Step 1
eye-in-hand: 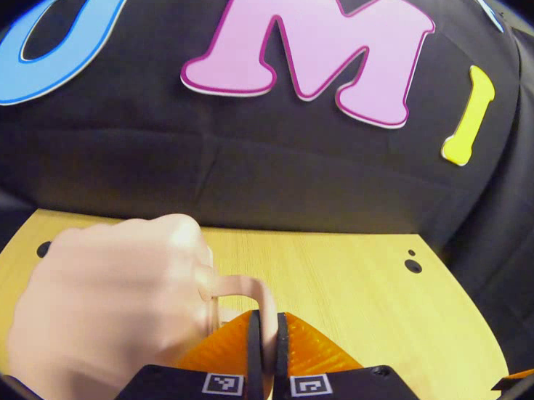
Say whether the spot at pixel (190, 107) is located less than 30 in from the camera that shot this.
yes
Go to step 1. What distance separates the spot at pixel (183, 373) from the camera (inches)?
2.3 in
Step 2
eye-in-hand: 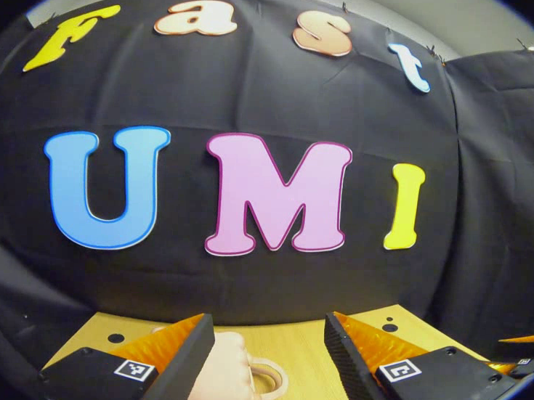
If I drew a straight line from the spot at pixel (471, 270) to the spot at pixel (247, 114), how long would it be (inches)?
43.0 in
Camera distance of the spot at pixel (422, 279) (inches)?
29.1 in
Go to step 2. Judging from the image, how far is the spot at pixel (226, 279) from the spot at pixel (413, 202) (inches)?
25.3 in
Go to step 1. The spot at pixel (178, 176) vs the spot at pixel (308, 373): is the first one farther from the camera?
yes
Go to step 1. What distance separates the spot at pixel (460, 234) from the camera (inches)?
26.8 in
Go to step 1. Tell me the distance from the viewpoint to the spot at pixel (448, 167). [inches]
18.0 in
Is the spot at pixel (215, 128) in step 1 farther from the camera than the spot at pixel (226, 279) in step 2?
no
